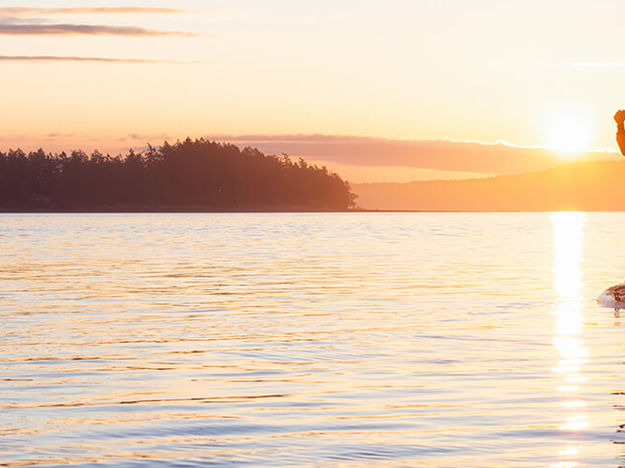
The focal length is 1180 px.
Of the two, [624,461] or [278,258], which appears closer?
[624,461]

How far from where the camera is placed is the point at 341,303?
23.2 meters

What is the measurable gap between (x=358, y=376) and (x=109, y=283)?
1751 centimetres

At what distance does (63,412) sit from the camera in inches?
438

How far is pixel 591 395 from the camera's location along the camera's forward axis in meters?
11.4

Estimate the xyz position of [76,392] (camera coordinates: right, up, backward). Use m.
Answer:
(-2.39, -1.62, -12.33)

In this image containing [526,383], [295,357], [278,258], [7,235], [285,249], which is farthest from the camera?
[7,235]

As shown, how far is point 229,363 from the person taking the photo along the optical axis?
14.5 meters

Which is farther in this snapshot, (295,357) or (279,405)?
(295,357)

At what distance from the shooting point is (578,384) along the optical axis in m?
12.2

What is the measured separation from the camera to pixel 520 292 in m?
26.1

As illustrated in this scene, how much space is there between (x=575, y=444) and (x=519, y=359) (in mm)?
5406

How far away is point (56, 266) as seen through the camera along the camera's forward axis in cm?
3740

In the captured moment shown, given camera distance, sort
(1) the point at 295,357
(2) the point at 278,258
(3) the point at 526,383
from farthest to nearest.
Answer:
(2) the point at 278,258, (1) the point at 295,357, (3) the point at 526,383

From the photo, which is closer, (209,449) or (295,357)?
(209,449)

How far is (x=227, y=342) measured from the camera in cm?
1675

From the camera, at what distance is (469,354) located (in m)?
14.9

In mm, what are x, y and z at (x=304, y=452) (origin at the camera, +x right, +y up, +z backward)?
(-61, -1665, -9029)

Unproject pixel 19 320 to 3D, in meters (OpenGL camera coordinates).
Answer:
(-4.84, -1.44, -20.12)

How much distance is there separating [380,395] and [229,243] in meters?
52.3

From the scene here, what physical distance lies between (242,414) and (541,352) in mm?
5492

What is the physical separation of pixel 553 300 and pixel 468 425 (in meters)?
13.9

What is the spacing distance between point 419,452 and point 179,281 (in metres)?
22.4
